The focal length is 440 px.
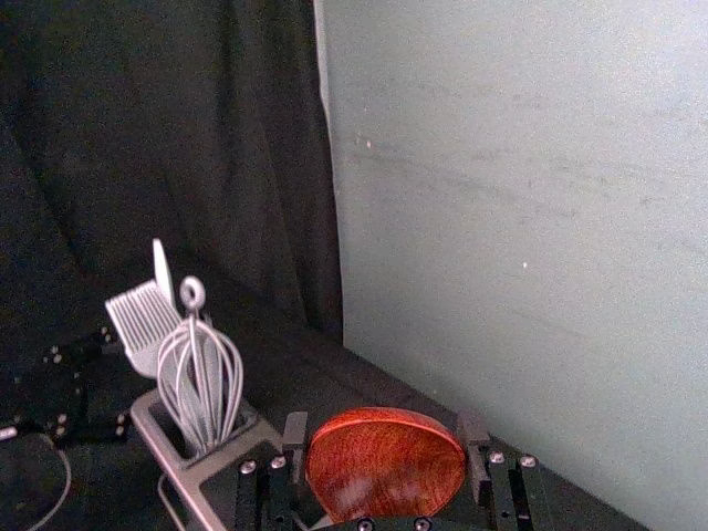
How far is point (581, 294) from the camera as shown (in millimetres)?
633

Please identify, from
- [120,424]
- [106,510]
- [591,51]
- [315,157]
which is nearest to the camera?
[120,424]

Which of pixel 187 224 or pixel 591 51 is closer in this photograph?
pixel 591 51

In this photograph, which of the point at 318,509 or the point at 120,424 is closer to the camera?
the point at 120,424

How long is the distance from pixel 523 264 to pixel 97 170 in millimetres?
697

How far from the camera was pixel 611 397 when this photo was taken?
663 mm

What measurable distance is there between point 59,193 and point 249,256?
35.2 cm

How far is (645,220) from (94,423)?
0.633 m

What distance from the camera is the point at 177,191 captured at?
2.588 ft

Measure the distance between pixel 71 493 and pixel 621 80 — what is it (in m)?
0.722

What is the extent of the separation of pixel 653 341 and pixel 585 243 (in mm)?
160

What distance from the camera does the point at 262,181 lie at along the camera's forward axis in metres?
0.851

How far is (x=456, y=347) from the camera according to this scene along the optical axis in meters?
0.844

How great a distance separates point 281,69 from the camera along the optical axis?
0.759m

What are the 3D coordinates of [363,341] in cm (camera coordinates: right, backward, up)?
(2.4, -104.7, -18.0)

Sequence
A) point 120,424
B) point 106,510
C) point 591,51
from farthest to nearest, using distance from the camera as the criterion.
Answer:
point 591,51
point 106,510
point 120,424

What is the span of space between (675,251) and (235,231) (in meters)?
0.724

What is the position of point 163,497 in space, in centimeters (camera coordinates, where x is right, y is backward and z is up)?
(-13.7, -31.0, -16.6)

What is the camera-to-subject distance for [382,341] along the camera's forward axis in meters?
0.996

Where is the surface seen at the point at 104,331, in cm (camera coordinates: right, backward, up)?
(-23.5, -40.9, -6.1)

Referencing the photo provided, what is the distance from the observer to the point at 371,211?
86.1 centimetres

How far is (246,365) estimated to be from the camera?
55.4 centimetres

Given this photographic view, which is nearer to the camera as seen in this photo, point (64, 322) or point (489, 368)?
point (64, 322)
